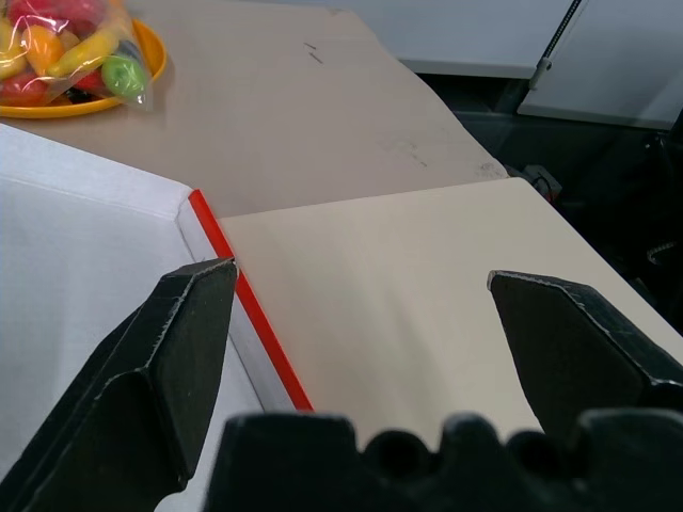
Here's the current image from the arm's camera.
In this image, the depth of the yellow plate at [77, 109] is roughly 299 mm.
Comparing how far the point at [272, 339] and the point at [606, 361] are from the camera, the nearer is the point at [606, 361].
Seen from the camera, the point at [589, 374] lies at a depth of 68 mm.
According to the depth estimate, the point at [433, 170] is 404 mm from the camera.
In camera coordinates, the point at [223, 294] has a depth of 92 mm.
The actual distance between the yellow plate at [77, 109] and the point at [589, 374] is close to 348 mm.
